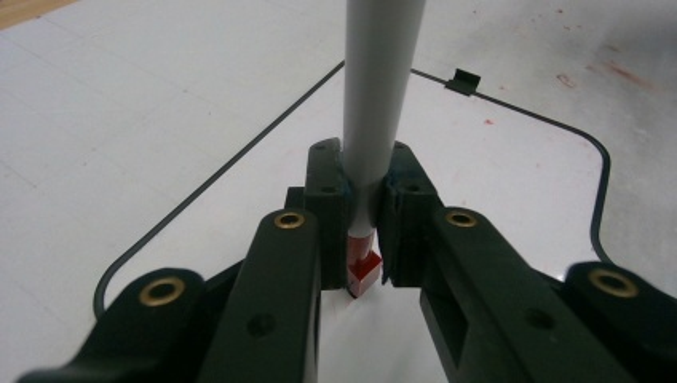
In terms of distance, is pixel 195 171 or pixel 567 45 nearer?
pixel 195 171

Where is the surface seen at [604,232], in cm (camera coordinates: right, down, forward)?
(12.0, 1.8, 15.6)

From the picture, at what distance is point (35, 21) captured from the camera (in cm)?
25.1

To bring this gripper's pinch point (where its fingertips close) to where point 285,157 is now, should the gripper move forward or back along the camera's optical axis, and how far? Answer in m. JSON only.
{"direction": "forward", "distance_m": 0.067}

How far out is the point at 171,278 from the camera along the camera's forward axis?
2.49 inches

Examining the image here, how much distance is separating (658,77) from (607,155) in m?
0.108

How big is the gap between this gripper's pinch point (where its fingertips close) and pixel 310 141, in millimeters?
80

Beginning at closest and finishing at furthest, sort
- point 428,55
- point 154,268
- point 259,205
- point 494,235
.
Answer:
point 494,235
point 154,268
point 259,205
point 428,55

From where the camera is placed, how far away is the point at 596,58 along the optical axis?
0.247 metres

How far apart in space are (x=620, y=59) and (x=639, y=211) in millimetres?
146

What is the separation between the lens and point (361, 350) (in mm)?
119

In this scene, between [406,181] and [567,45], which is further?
[567,45]

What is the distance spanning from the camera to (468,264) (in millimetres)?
62

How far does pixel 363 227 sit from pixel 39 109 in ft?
0.677

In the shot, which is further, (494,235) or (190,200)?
(190,200)

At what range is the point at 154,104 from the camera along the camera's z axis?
7.86 inches

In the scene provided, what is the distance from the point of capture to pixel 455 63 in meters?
0.237

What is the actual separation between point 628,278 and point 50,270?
0.599ft

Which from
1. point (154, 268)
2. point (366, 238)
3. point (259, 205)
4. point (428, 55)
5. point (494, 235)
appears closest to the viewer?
point (494, 235)

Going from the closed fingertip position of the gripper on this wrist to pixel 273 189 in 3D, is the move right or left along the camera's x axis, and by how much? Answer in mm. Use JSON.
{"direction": "left", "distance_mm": 35}

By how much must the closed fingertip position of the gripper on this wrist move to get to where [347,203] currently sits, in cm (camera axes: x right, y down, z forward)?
(-0.3, 0.7, -2.4)

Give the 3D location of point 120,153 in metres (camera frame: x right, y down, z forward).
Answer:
(-0.111, -0.019, 0.175)

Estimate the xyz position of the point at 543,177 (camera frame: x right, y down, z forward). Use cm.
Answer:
(10.1, -0.7, 17.1)

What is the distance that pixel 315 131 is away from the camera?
187 millimetres

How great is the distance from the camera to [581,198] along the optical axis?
16.4 cm

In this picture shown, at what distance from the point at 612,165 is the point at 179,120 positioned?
23.5cm

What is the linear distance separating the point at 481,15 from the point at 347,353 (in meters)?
0.282
